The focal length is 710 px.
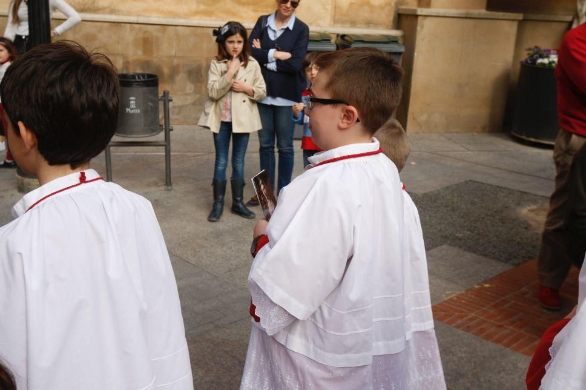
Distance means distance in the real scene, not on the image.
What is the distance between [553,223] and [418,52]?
588 cm

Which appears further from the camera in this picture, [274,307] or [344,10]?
[344,10]

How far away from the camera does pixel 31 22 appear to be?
233 inches

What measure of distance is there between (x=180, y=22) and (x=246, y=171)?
9.71ft

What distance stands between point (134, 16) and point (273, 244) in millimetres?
7920

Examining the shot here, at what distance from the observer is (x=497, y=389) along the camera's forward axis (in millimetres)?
3783

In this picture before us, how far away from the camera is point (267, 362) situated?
260cm

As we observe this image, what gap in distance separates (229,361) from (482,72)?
793 cm

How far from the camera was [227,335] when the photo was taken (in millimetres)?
4172

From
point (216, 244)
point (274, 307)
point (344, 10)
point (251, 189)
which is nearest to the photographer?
point (274, 307)

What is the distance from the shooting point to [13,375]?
1581 mm

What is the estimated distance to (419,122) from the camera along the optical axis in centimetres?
1050

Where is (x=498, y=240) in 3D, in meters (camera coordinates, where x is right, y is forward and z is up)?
(1.76, 6.08, -0.39)

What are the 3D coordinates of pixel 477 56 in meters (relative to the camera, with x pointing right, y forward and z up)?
(2.73, 10.52, 2.05)

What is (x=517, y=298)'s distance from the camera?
195 inches

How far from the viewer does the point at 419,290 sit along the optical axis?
2.82 metres

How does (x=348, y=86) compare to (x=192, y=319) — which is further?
(x=192, y=319)

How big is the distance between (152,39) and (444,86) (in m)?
4.27

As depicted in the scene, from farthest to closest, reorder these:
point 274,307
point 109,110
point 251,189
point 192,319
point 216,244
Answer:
1. point 251,189
2. point 216,244
3. point 192,319
4. point 274,307
5. point 109,110

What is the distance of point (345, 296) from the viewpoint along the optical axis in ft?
7.64

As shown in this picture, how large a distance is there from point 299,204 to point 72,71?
83 centimetres

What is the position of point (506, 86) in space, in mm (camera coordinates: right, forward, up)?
(3237, 10758, 1634)

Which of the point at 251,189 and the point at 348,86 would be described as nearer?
the point at 348,86
